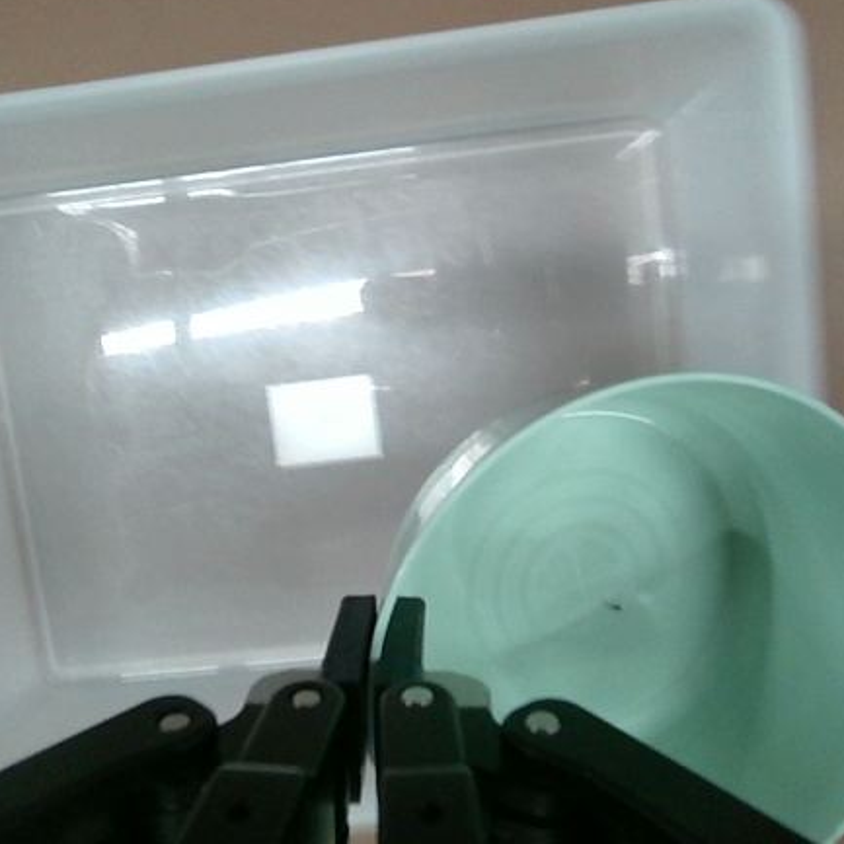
The mint-green bowl at pixel (675, 593) is at a depth of 19 cm.
The camera sees the white sticker at pixel (326, 418) at a depth of 33 cm.
The 3D distance between the mint-green bowl at pixel (675, 593) and the white sticker at pixel (326, 418) comes to 18 cm.
